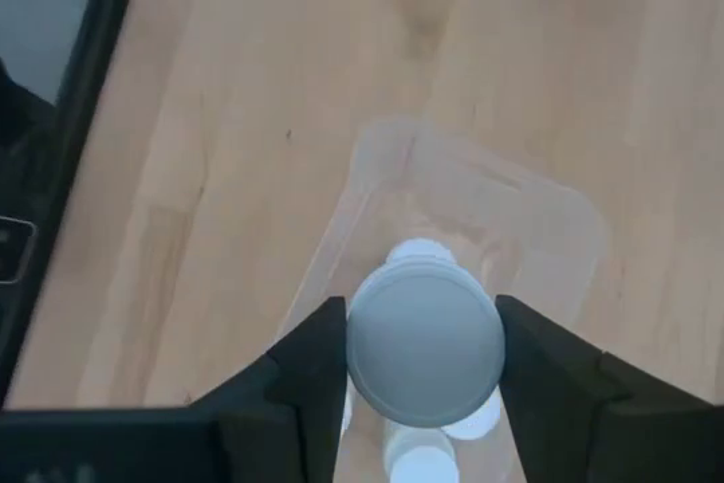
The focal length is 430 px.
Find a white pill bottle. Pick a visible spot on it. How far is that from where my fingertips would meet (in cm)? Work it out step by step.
Where the fingertips would meet: at (414, 312), depth ≈ 10.9 cm
White pill bottle: at (425, 342), depth ≈ 9.4 cm
Forward = object depth - fingertip depth = 9.4 - 10.9 = -1.5 cm
Right of the fingertips ≈ 0.1 cm
Down from the fingertips ≈ 0.4 cm
Straight-line distance = sqrt(forward^2 + right^2 + down^2) = sqrt((-1.5)^2 + 0.1^2 + 0.4^2) = 1.6 cm
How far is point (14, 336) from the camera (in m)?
0.305
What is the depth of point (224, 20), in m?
0.314
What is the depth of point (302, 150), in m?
0.315
